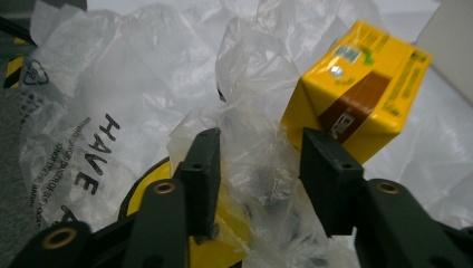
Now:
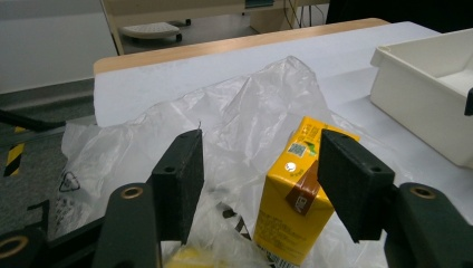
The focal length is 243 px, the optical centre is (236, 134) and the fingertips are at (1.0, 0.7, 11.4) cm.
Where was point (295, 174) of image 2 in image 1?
[342, 82]
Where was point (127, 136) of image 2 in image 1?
[113, 25]
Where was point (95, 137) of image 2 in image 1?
[69, 21]
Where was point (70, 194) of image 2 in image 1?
[38, 89]
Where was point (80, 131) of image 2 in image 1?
[53, 13]
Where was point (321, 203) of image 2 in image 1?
[375, 127]
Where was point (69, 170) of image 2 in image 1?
[36, 58]
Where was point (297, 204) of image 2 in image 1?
[335, 127]
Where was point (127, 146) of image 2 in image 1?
[113, 38]
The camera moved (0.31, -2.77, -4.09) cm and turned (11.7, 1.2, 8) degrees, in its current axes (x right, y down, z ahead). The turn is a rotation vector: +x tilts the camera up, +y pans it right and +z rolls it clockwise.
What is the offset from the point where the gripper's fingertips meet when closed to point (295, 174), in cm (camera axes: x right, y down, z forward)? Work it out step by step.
In image 1: (342, 82)
Lens distortion: small
Without the rotation = (342, 82) rotated by (-11.7, -1.2, -8) degrees = (329, 119)
Parallax in y = 119 − 174 = -55 px
Pixels from centre = 119 − 134 = -15 px
Depth = (focal length × move down − pixels from centre × move ahead) ÷ parallax = (243 × (-2.77) − (-15) × (-4.09)) ÷ (-55) = (-673.11 − 61.35) ÷ (-55) = -734.46 ÷ (-55) = 13.4 cm
Right of the camera = (x − centre x) × depth ÷ focal length = (295 − 236) × 13.4 ÷ 243 = 3.3 cm
Down from the camera = (y − centre y) × depth ÷ focal length = (174 − 134) × 13.4 ÷ 243 = 2.2 cm
From the fingertips = (right, down, depth) − fingertips = (3.3, 2.2, 13.4) − (1.0, 0.7, 11.4) = (2.3, 1.5, 2.0) cm
Would the fingertips close on that exact spot? no
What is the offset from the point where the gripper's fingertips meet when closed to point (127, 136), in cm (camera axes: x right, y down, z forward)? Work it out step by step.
In image 1: (113, 25)
Lens distortion: small
Without the rotation = (113, 25) rotated by (-11.7, -1.2, -8) degrees = (104, 96)
Parallax in y = 96 − 136 = -40 px
Pixels from centre = 96 − 134 = -38 px
Depth = (focal length × move down − pixels from centre × move ahead) ÷ parallax = (243 × (-2.77) − (-38) × (-4.09)) ÷ (-40) = (-673.11 − 155.42) ÷ (-40) = -828.53 ÷ (-40) = 20.7 cm
Right of the camera = (x − centre x) × depth ÷ focal length = (127 − 236) × 20.7 ÷ 243 = -9.3 cm
Down from the camera = (y − centre y) × depth ÷ focal length = (136 − 134) × 20.7 ÷ 243 = 0.2 cm
From the fingertips = (right, down, depth) − fingertips = (-9.3, 0.2, 20.7) − (1.0, 0.7, 11.4) = (-10.3, -0.5, 9.3) cm
Would the fingertips close on that exact spot? no
